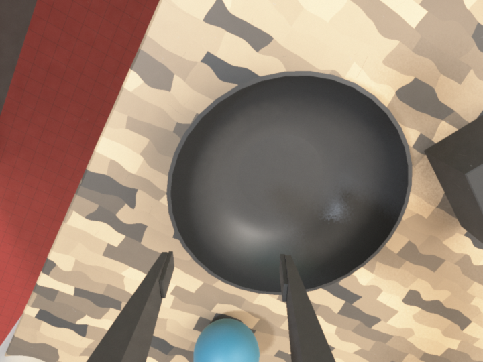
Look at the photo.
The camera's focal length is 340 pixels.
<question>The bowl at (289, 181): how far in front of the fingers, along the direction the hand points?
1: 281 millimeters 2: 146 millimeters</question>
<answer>2</answer>
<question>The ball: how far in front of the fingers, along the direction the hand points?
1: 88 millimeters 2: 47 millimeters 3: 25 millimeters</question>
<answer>1</answer>
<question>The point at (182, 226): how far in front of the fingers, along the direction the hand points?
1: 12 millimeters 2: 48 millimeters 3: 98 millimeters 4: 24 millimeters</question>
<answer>3</answer>
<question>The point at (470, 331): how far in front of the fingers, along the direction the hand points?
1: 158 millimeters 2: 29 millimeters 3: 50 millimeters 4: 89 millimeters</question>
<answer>1</answer>
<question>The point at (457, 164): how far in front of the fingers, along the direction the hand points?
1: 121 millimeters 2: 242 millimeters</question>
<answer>1</answer>
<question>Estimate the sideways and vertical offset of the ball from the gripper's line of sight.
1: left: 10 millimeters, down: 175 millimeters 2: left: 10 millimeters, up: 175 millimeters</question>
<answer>1</answer>
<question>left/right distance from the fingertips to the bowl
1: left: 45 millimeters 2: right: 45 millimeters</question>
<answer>2</answer>
